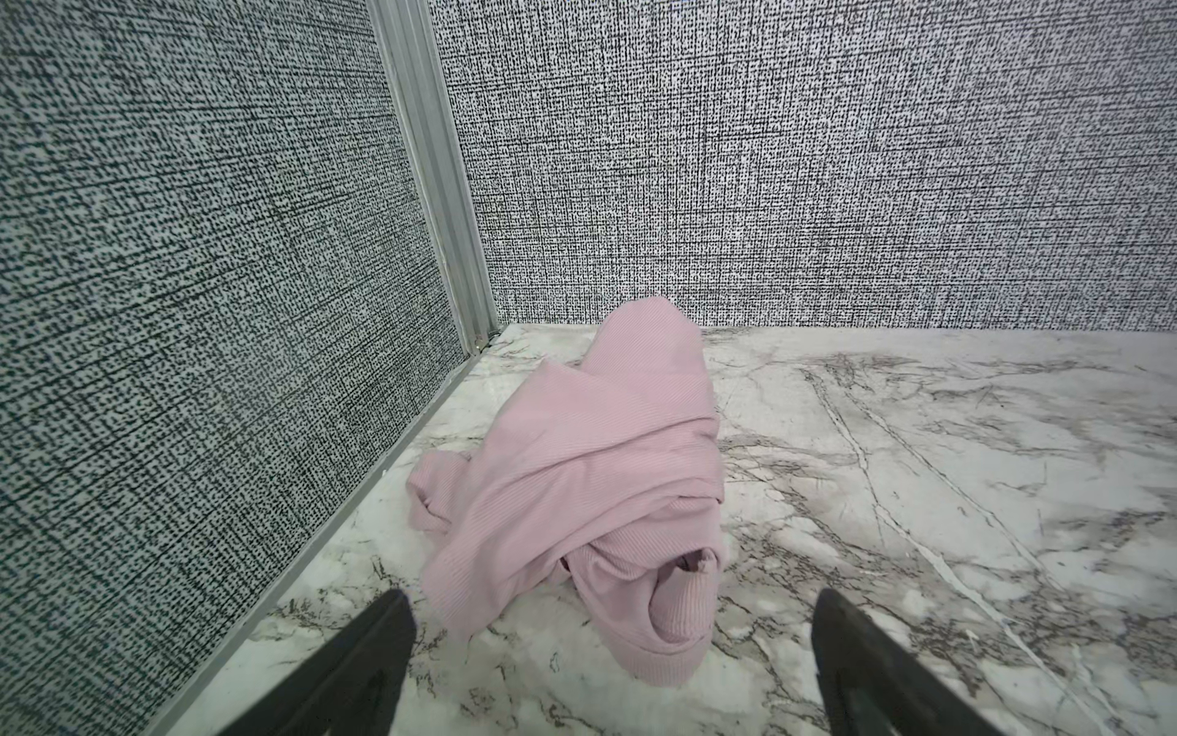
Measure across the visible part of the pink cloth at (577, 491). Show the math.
Physical span ≈ 19.7 cm
Edges: (409, 491), (722, 491)
Span in the image = 722 − 409 = 313 px
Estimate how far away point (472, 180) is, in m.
0.484
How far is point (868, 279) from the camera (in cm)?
45.3
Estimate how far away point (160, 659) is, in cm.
24.3
